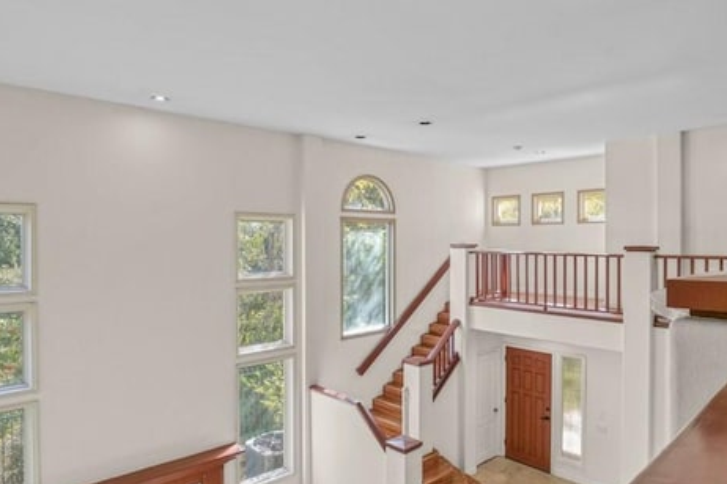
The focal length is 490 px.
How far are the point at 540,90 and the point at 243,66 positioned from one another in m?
2.31

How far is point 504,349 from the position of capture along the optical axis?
727 cm

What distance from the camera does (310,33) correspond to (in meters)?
2.89

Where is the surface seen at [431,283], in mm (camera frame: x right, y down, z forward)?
(1003, 610, 7160)

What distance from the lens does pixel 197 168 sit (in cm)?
488

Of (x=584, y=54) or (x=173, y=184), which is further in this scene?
(x=173, y=184)

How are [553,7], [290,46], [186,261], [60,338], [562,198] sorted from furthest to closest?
[562,198], [186,261], [60,338], [290,46], [553,7]

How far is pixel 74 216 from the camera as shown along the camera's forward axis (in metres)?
4.15

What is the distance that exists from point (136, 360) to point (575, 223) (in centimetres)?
600

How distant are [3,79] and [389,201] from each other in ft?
14.2

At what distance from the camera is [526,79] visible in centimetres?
368

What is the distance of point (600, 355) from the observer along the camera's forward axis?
624 cm

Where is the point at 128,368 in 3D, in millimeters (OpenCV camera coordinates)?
(-2096, 1131, 4427)

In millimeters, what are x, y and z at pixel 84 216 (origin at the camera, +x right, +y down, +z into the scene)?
(-2347, -217, 4198)

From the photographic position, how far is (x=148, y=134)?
4577 millimetres

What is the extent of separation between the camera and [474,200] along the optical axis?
26.3 ft

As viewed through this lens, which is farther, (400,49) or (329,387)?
(329,387)

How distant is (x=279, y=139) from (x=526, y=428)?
17.2 feet

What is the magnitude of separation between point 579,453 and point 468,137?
4413mm

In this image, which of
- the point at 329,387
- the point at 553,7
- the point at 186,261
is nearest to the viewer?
the point at 553,7

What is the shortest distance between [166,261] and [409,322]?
346cm

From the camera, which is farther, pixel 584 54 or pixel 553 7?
pixel 584 54

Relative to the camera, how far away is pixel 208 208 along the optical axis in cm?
495
